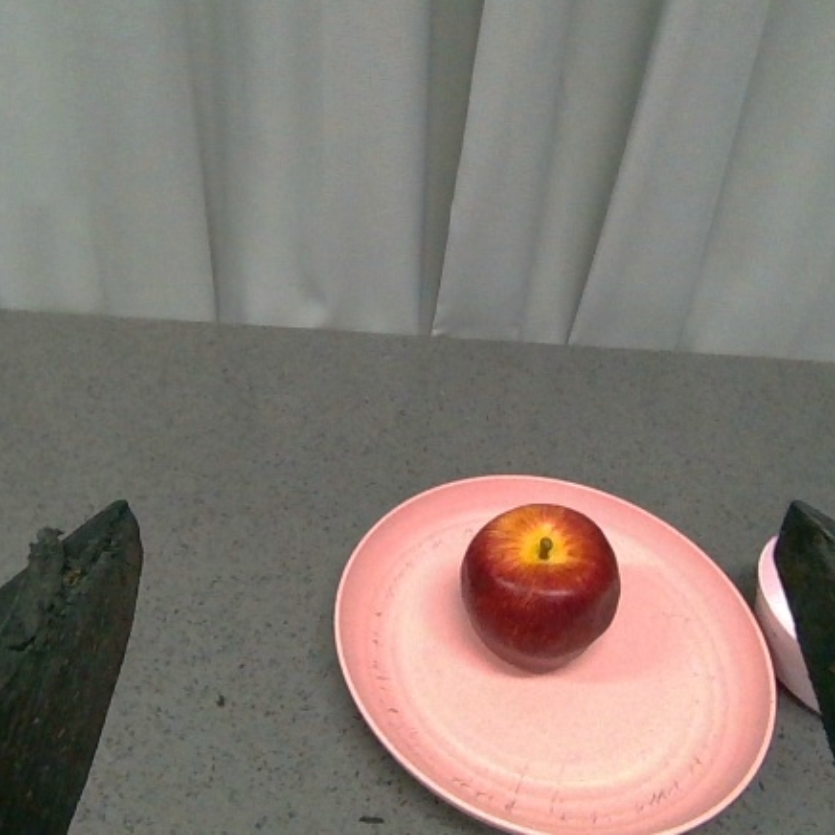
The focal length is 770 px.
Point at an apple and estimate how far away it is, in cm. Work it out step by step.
Position in the image: (541, 567)
Edge pixels: (472, 625), (608, 543)
Apparent span = sqrt((608 - 472)^2 + (625 - 543)^2) = 159 px
Real span ≈ 8.1 cm
Depth = focal length * real span / apparent span = 770 * 8.1 / 159 = 39.2 cm
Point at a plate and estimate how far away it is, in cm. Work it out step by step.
Position in the image: (642, 738)
Edge pixels: (339, 654), (768, 654)
Apparent span = 768 - 339 = 429 px
Real span ≈ 22.2 cm
Depth = focal length * real span / apparent span = 770 * 22.2 / 429 = 39.8 cm
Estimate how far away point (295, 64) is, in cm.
58.1
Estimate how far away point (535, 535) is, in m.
0.388
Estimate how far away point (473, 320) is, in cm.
69.9
